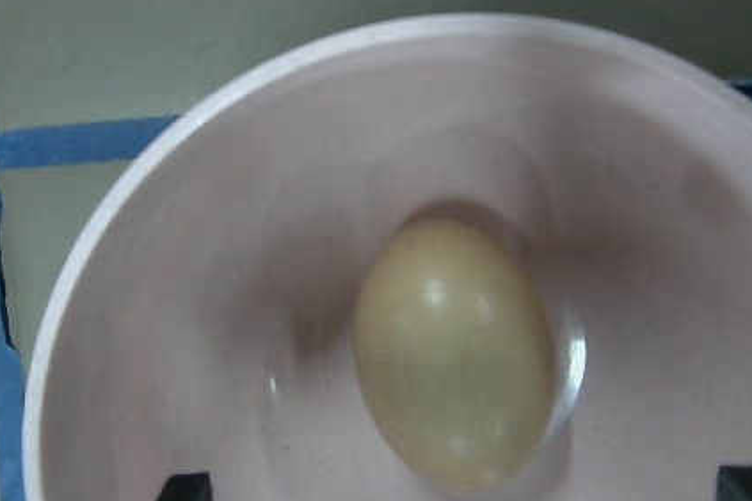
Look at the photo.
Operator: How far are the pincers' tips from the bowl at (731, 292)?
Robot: Around 0.068 meters.
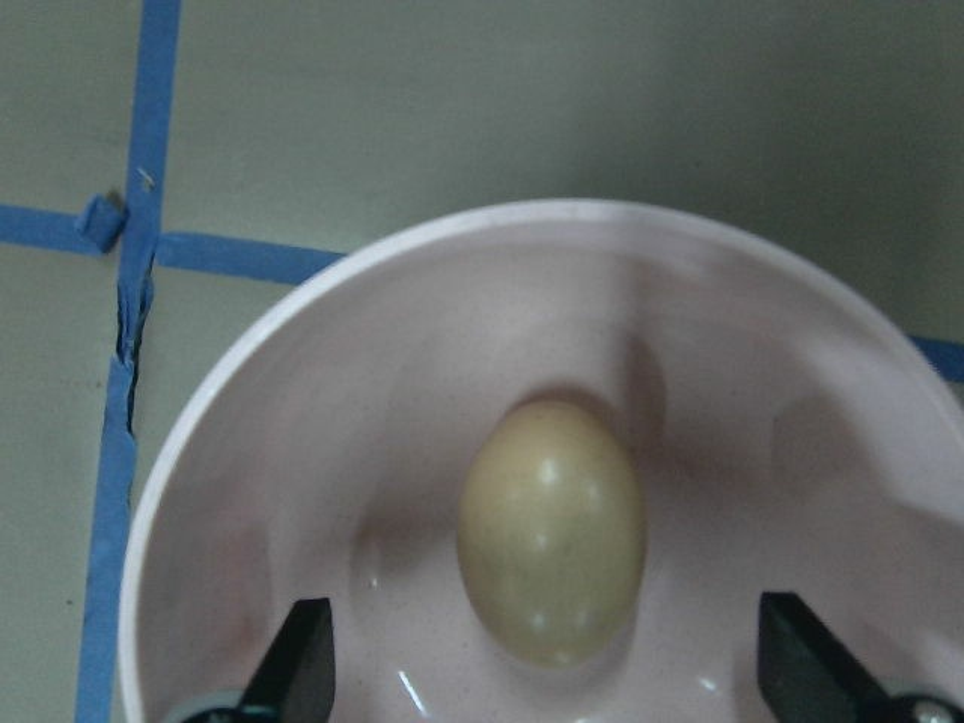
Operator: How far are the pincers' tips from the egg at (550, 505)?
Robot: Around 0.030 meters.
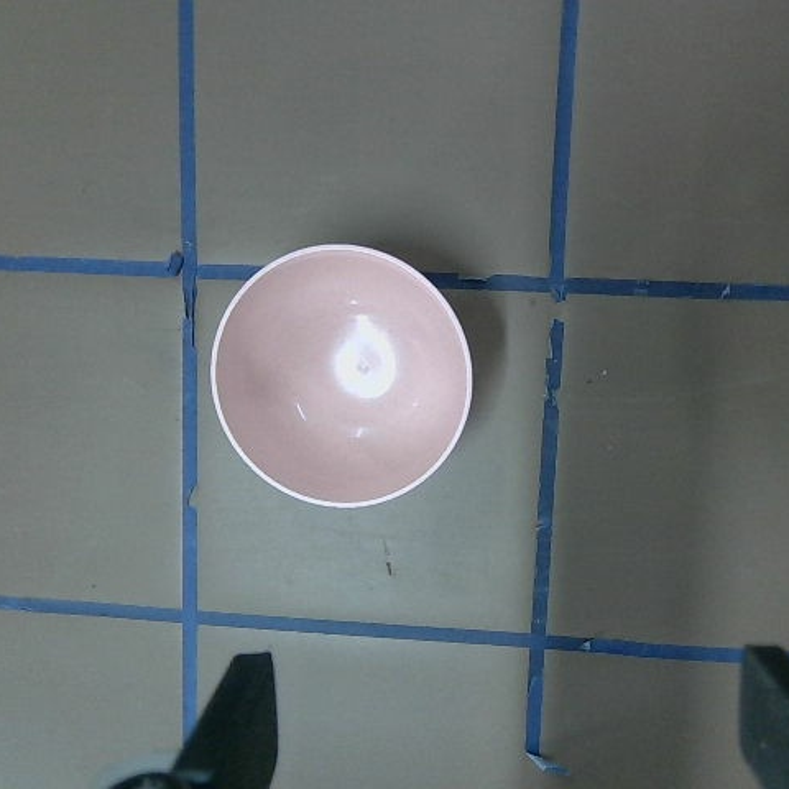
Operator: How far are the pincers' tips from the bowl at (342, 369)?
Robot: Around 0.349 meters.
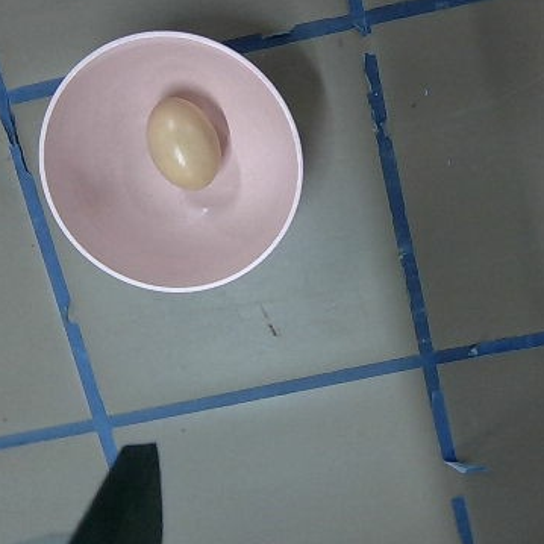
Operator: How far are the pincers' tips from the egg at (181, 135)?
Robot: Around 0.297 meters.
